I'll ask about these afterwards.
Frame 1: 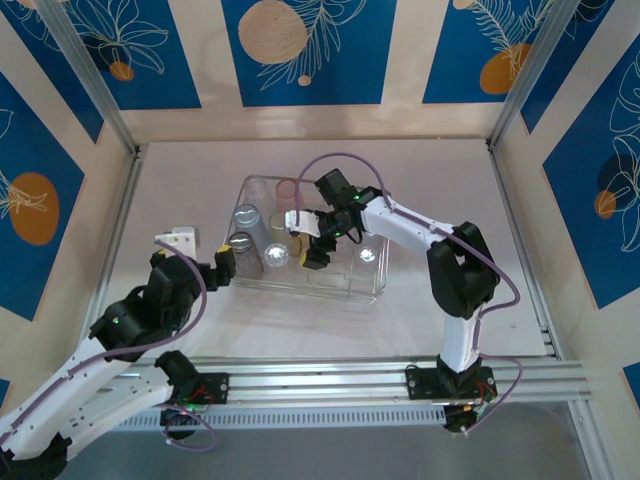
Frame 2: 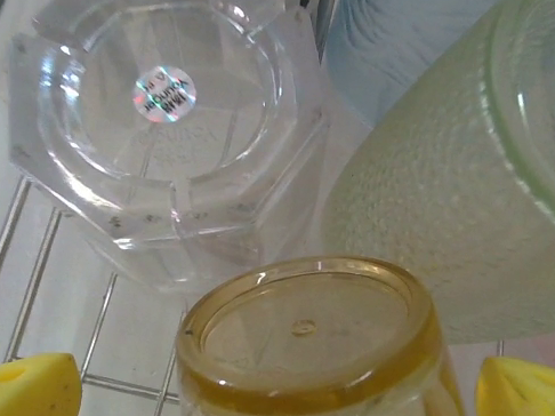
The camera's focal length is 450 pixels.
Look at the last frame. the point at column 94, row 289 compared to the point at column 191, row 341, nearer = the point at column 191, row 341
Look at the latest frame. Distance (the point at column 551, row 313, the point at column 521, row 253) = 0.9 inches
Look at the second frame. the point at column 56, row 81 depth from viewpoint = 3.7 inches
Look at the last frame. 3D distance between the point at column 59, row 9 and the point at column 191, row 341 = 3.0 inches
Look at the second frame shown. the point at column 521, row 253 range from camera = 3.0 inches
